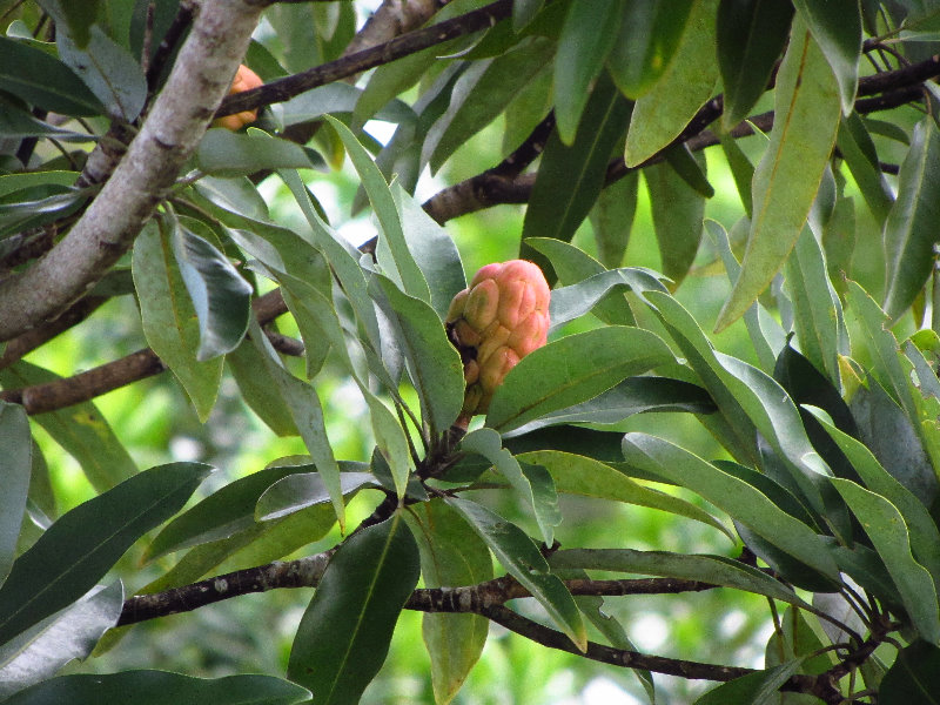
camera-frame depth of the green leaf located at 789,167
Measured from the camera, the green leaf located at 789,167 is 0.673m away.
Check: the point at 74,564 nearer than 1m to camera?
yes
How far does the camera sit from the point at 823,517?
The z-distance from the camera to the point at 823,517 is 0.753m.
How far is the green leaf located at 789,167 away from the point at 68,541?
In the real scene, the green leaf located at 789,167 and the point at 68,541 are separated by 0.364m, point to point.
